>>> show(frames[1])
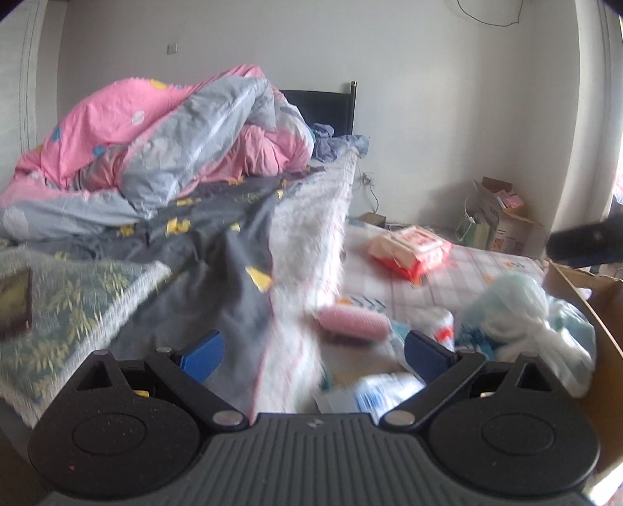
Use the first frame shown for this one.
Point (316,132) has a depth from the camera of 170.9 cm.
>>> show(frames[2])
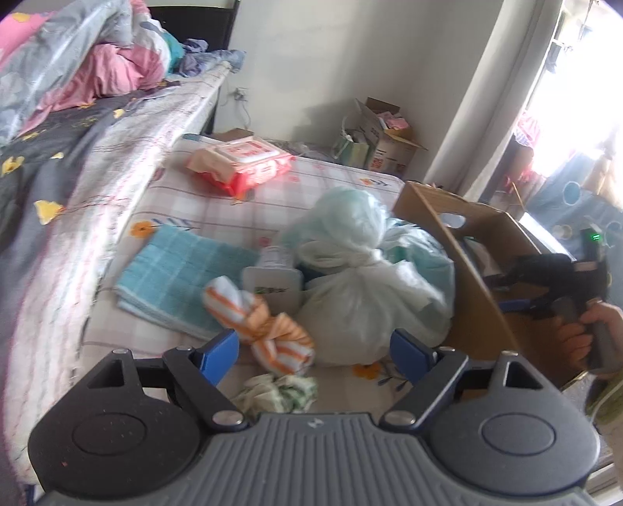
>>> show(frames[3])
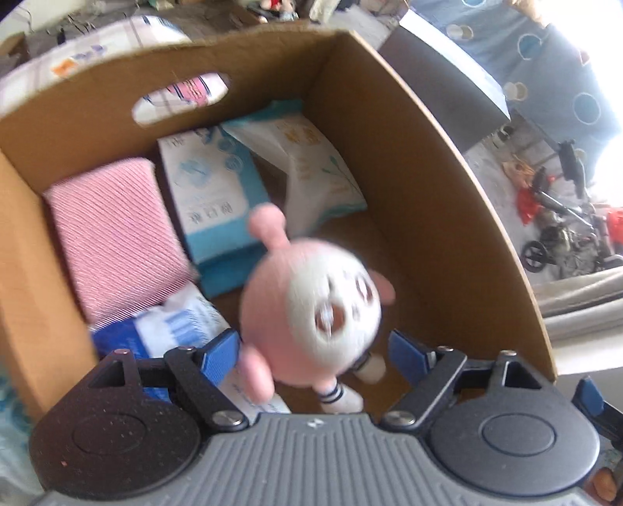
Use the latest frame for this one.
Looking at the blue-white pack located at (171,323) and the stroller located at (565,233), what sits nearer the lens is the blue-white pack.
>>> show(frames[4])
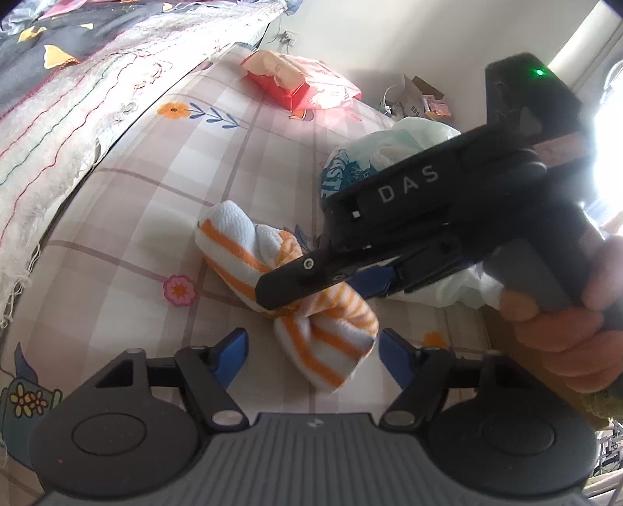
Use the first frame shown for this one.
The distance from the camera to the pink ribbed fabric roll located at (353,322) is 32.0 cm.
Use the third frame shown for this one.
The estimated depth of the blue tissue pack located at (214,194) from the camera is 19.3 cm.
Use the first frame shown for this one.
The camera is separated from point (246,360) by 25.8 cm.
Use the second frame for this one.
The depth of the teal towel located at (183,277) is 31.3 cm.
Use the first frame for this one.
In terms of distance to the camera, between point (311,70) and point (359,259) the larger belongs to point (311,70).
